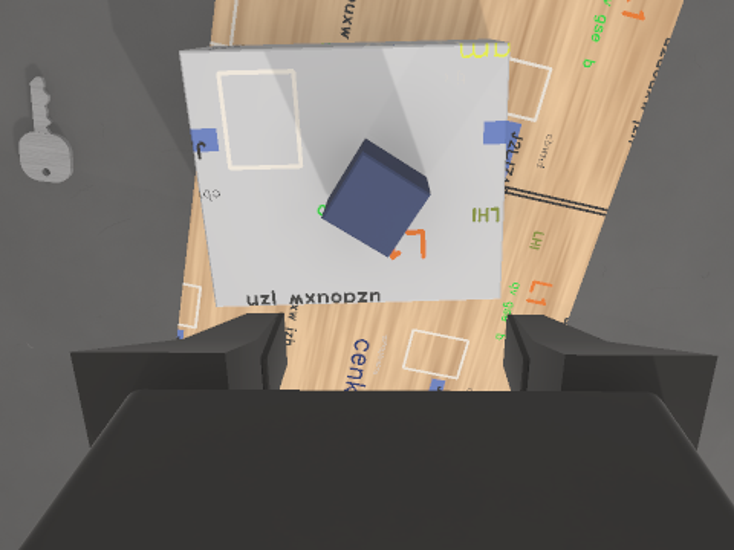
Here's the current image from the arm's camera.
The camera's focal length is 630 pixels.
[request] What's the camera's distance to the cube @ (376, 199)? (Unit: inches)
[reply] It's 9.4 inches away.
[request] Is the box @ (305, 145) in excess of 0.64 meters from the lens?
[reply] nope
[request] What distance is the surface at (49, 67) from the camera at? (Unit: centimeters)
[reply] I'd estimate 30.9 centimeters.
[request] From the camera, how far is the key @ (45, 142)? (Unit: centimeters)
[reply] About 31.9 centimeters from the camera.
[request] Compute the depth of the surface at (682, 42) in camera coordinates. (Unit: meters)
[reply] I'd estimate 0.293 meters.
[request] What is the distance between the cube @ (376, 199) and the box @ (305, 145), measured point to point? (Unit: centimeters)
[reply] roughly 4.5 centimeters
